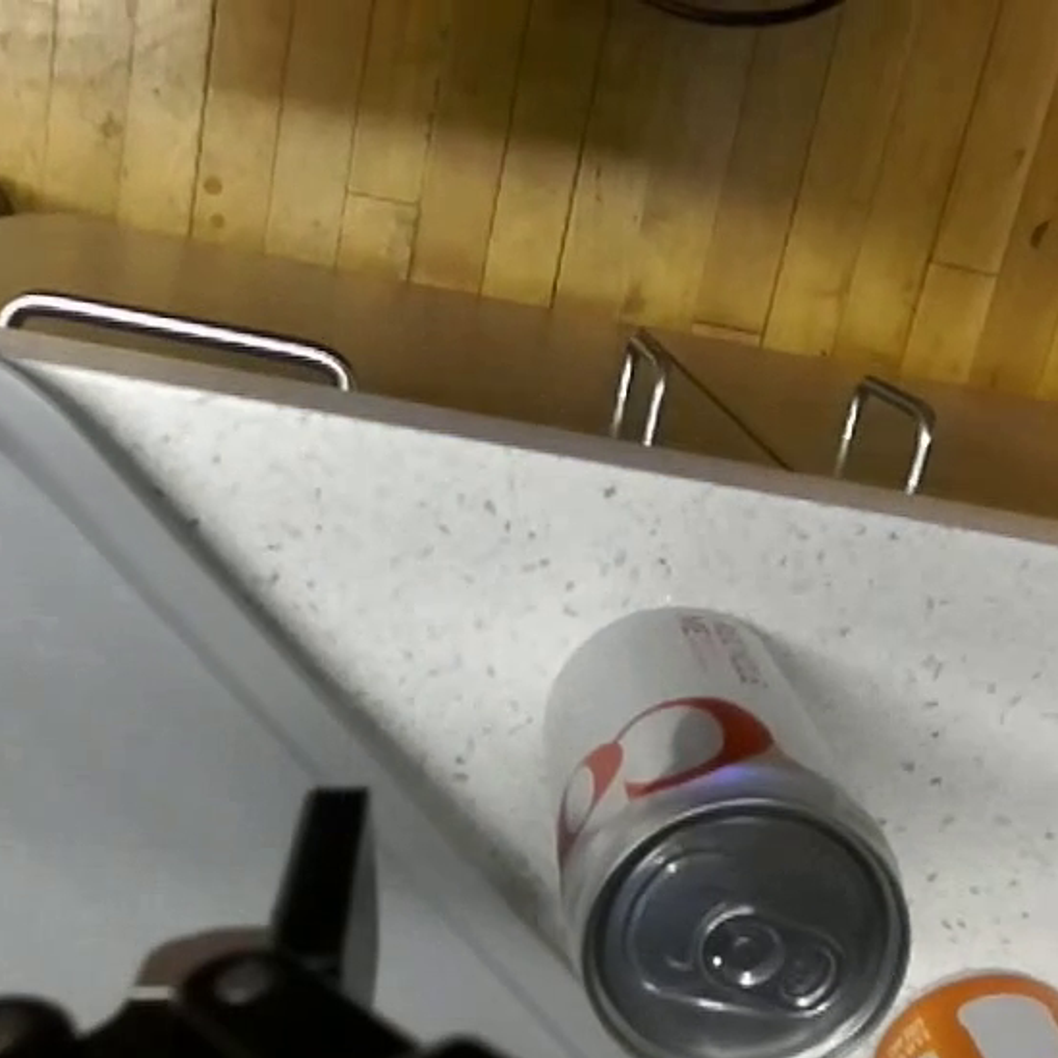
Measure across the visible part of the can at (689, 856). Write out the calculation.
Real span: about 5.0 cm
Edges: (564, 917), (836, 785)
Span in the image = sqrt((836 - 564)^2 + (917 - 785)^2) = 302 px
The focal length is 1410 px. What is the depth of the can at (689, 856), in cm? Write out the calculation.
Distance = focal length * real span / span in the image = 1410 * 5.0 / 302 = 23.3 cm
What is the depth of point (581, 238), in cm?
113.2
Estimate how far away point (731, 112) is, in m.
1.102
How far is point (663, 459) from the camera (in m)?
0.320
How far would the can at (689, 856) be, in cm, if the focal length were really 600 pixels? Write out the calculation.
Distance = focal length * real span / span in the image = 600 * 5.0 / 302 = 9.9 cm
